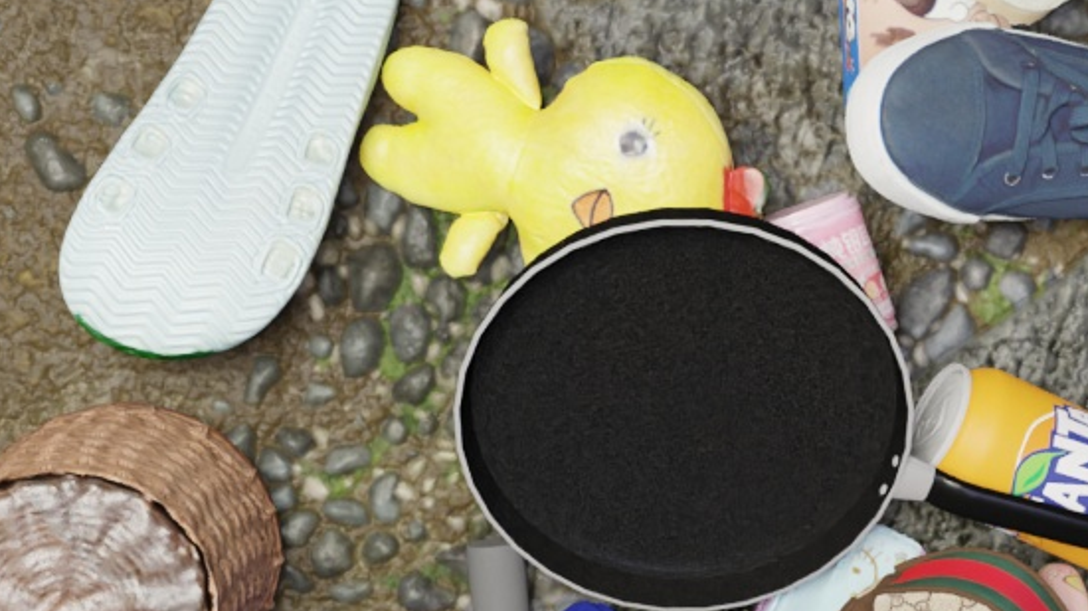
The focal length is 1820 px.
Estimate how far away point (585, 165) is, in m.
0.864
